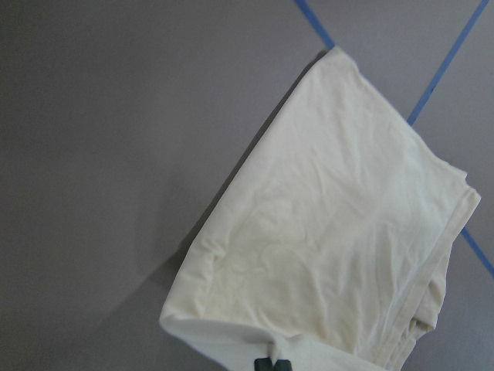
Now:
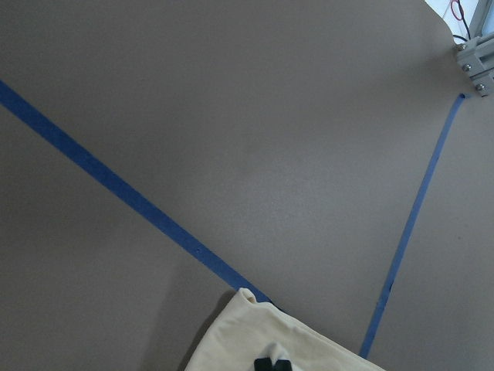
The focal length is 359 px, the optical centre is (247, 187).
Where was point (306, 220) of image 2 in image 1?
[381, 14]
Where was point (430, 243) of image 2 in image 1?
[470, 66]
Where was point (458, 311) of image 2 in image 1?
[483, 125]
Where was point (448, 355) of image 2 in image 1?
[469, 153]
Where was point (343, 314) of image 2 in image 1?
[399, 92]
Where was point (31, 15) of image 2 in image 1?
out of view
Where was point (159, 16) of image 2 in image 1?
out of view
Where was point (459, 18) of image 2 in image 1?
out of view
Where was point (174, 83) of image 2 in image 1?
out of view
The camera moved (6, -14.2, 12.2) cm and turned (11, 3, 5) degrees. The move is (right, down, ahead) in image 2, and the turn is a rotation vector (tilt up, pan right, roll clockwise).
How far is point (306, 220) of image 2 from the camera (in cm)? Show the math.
Match in image 1: (381, 14)
Lens distortion: small
With the camera's turn undone = (381, 14) rotated by (-11, -3, -5) degrees = (340, 86)
Shift in y = 86 - 220 = -134 px
Pixels from centre = 86 - 187 = -101 px
Depth = (focal length * move down - pixels from centre * move ahead) / shift = (359 * (-14.2) - (-101) * 12.2) / (-134) = (-5097.8 - (-1232.2)) / (-134) = -3865.6 / (-134) = 28.8 cm
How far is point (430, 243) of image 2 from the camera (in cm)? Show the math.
Match in image 1: (470, 66)
Lens distortion: small
With the camera's turn undone = (470, 66) rotated by (-11, -3, -5) degrees = (427, 125)
Shift in y = 125 - 243 = -118 px
Pixels from centre = 125 - 187 = -62 px
Depth = (focal length * move down - pixels from centre * move ahead) / shift = (359 * (-14.2) - (-62) * 12.2) / (-118) = (-5097.8 - (-756.4)) / (-118) = -4341.4 / (-118) = 36.8 cm
